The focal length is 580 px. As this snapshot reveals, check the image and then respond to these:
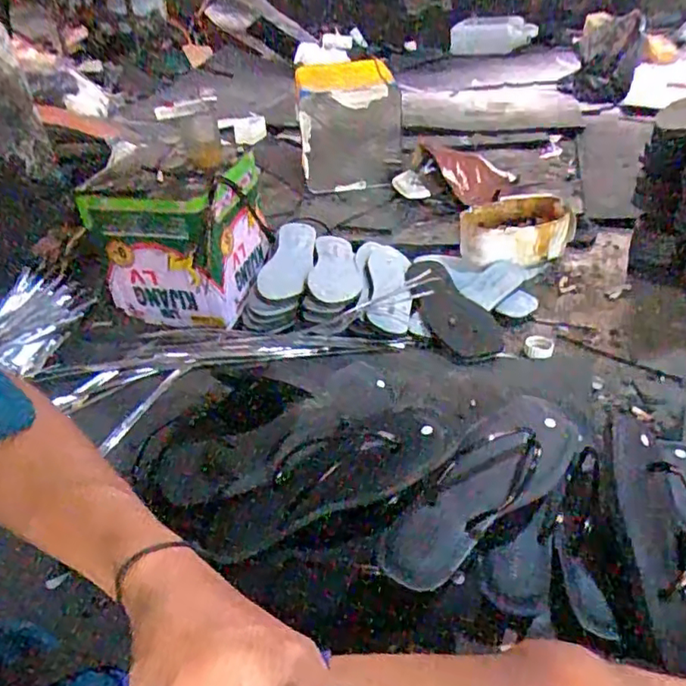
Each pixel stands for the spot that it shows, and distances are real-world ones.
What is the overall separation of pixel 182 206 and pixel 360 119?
0.525 m

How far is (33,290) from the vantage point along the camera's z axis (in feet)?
3.058

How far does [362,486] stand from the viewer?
23.61 inches

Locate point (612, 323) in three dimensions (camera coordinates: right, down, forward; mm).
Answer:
(449, -32, 974)

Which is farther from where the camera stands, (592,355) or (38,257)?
(38,257)

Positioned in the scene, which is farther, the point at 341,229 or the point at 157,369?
the point at 341,229

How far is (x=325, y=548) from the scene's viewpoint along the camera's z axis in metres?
0.571

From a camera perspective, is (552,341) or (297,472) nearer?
(297,472)

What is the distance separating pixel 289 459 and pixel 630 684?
0.355 meters

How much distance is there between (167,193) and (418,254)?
0.451 meters

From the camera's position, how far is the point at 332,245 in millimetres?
1063

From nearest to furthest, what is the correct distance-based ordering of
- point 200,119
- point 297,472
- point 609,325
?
point 297,472 → point 200,119 → point 609,325

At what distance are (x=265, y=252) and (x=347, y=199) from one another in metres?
0.345

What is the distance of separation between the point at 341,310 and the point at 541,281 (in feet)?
1.251

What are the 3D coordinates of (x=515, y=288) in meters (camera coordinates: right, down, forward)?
(0.292, -0.092, 0.990)

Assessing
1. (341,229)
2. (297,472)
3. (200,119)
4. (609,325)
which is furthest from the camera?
(341,229)

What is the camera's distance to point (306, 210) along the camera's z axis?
1.406 metres

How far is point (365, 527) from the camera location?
22.63 inches

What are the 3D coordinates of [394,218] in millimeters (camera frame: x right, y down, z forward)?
(108, -263, 1234)

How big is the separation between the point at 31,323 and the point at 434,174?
0.851m

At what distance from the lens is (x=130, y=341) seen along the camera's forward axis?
91.3 centimetres

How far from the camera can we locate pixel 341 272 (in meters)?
1.037

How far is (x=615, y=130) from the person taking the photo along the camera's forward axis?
4.803 ft
